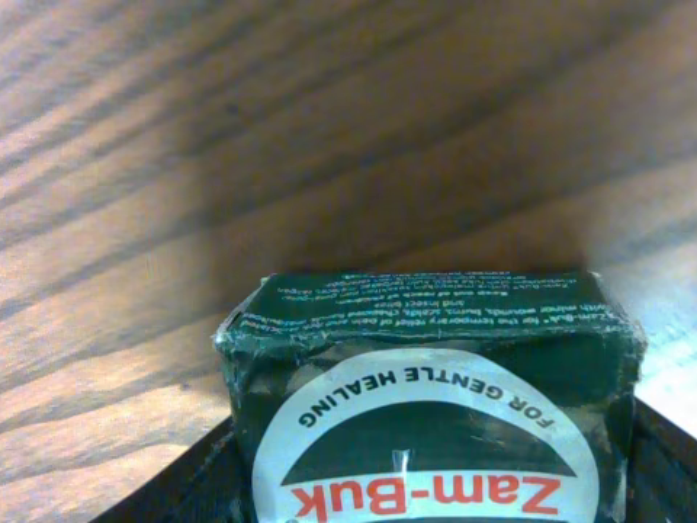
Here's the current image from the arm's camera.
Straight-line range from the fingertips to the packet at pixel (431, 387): 3 centimetres.
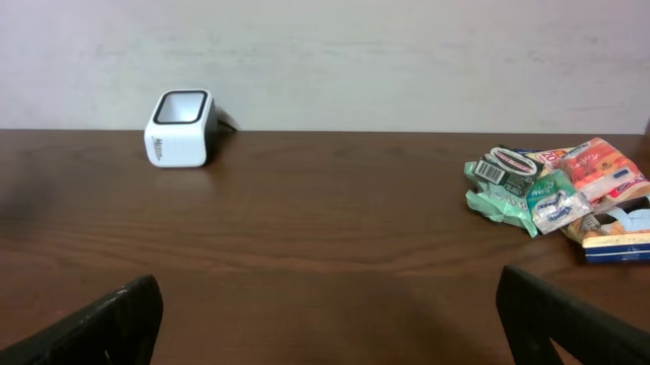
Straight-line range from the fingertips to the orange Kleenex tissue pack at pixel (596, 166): 41 centimetres.
